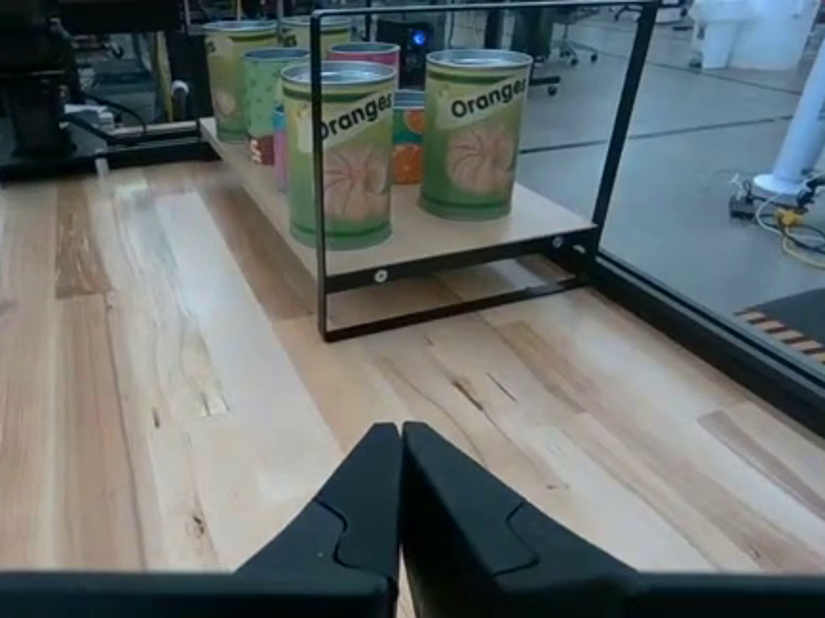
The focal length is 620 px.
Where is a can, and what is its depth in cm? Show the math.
Position in the image: (474, 77)
Endpoints: (427, 132), (518, 136)
Size in the image = sqrt((518 - 427)**2 + (136 - 132)**2) = 91 px
Physical size ~ 6.0 cm
Depth = focal length * physical size / size in the image = 620 * 6.0 / 91 = 40.9 cm
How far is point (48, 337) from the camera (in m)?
0.393
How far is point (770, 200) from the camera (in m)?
2.866
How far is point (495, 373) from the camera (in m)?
0.356
